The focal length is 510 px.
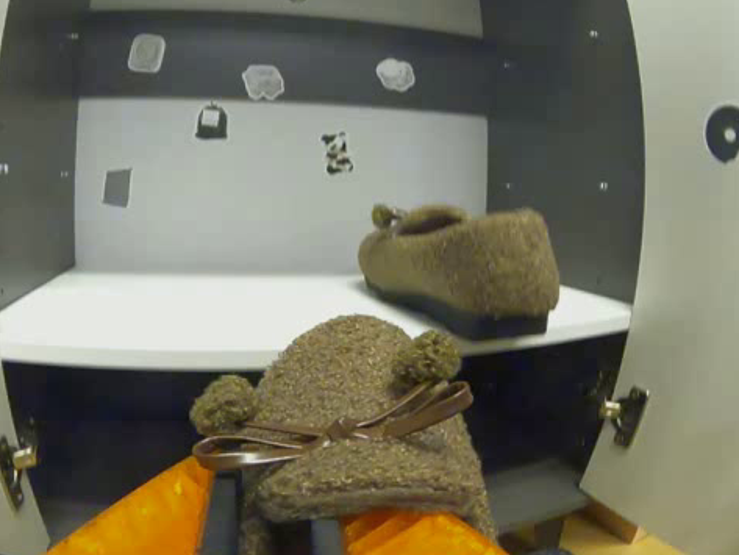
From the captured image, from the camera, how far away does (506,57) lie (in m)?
0.553

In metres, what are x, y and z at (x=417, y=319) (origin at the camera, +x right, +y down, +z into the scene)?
(0.036, 0.036, 0.367)

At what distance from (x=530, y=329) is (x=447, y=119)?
38.8cm

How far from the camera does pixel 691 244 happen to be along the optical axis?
1.105 ft

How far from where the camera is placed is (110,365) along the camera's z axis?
0.264 m

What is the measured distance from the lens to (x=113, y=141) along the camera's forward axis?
486 millimetres

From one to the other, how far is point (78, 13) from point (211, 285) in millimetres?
368

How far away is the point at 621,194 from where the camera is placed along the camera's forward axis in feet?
1.367

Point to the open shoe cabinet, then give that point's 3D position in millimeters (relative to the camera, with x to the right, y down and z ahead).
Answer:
(272,319), at (-69, 36, 358)

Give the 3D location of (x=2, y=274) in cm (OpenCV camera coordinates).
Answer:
(-26.2, 0.6, 29.0)

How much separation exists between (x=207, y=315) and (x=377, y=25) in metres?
0.446

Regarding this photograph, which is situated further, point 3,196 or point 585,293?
point 585,293

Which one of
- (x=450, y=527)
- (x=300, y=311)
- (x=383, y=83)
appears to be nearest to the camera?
(x=450, y=527)

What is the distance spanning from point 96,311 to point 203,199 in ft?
0.813

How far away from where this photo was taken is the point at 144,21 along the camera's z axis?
45.4 cm

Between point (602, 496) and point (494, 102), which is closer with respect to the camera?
point (602, 496)

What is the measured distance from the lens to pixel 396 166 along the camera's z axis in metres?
0.598

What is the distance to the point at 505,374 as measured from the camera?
0.595m

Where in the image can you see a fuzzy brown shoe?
[336,410]
